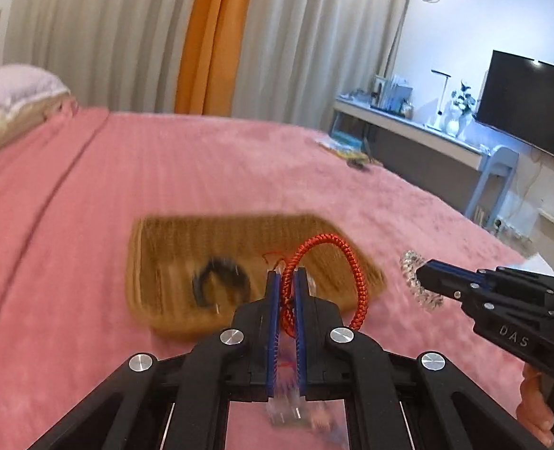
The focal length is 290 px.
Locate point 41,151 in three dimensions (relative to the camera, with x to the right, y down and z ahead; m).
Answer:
(-0.647, -0.187, 0.587)

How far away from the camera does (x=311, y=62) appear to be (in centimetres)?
203.0

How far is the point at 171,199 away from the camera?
0.543 metres

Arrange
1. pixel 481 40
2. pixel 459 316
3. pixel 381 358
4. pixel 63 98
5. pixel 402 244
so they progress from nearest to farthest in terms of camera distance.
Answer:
1. pixel 381 358
2. pixel 459 316
3. pixel 402 244
4. pixel 63 98
5. pixel 481 40

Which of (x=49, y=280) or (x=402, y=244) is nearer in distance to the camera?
(x=49, y=280)

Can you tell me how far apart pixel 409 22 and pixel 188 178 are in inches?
100.49

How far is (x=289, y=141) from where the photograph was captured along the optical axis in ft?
3.884

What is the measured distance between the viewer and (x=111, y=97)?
1.596 meters

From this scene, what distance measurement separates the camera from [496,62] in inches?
51.51

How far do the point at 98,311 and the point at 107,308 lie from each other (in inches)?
0.49

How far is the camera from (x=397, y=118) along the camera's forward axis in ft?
5.451

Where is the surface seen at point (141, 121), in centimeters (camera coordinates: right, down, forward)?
(-57.9, -43.0, 109.5)

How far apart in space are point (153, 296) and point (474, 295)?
11.83 inches

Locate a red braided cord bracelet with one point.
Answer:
(355, 269)

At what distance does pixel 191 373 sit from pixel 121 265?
0.343m

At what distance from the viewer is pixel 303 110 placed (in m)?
2.212

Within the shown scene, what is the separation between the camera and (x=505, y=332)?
0.114 meters

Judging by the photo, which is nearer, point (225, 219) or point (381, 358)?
point (381, 358)
